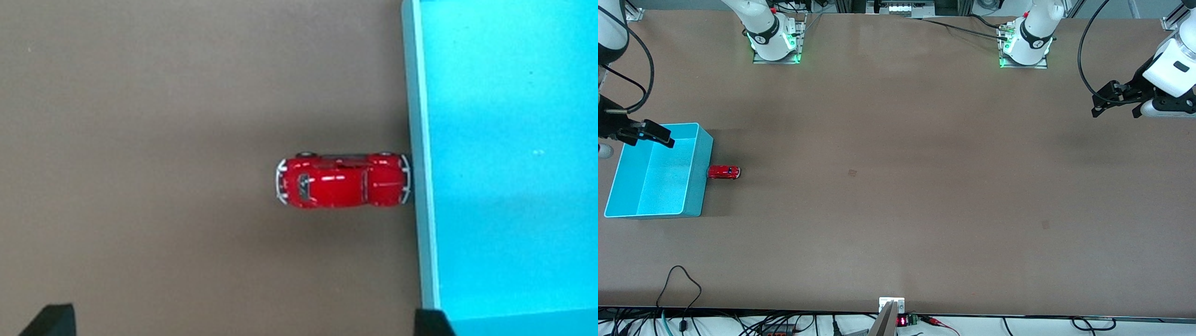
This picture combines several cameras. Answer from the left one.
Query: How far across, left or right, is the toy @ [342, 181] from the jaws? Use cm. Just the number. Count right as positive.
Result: 6
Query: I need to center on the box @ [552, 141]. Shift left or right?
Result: right
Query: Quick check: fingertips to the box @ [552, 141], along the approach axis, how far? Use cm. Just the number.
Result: 34
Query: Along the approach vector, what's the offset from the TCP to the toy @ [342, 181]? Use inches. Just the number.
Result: 12
